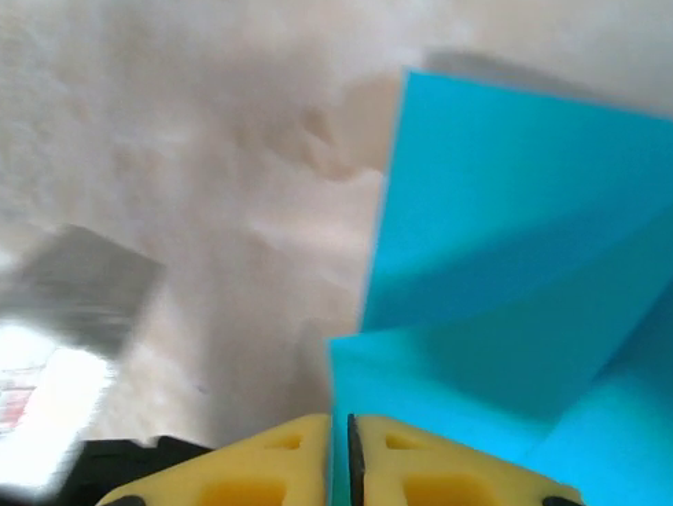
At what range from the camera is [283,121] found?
0.163 metres

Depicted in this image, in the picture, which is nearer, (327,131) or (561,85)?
(561,85)

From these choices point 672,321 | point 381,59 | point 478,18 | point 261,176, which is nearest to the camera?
point 672,321

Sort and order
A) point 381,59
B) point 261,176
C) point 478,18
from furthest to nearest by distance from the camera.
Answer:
1. point 261,176
2. point 381,59
3. point 478,18

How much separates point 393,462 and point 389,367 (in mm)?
67

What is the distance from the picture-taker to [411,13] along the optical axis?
12.6cm

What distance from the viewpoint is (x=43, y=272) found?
3.78 inches

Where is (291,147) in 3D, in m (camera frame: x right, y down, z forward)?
(-0.013, -0.032, 0.162)

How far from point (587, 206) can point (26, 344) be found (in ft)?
0.340

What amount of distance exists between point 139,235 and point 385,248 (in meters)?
0.148

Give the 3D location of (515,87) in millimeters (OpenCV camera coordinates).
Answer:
(37, -34, 110)

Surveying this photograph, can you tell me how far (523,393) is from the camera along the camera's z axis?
0.112 meters

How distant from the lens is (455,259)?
4.75 inches

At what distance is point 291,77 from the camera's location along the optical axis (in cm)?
15.9

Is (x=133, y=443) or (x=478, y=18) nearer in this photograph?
(x=478, y=18)

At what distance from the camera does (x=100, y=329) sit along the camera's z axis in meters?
0.100

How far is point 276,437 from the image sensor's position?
0.266 ft

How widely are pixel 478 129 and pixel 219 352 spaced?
134 millimetres

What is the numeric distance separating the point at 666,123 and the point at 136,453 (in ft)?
0.481

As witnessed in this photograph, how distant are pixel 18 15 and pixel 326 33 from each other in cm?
29.3

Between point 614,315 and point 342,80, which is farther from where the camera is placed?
point 342,80

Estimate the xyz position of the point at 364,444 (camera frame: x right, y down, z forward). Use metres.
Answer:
(0.004, 0.027, 0.077)

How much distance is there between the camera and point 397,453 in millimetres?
75
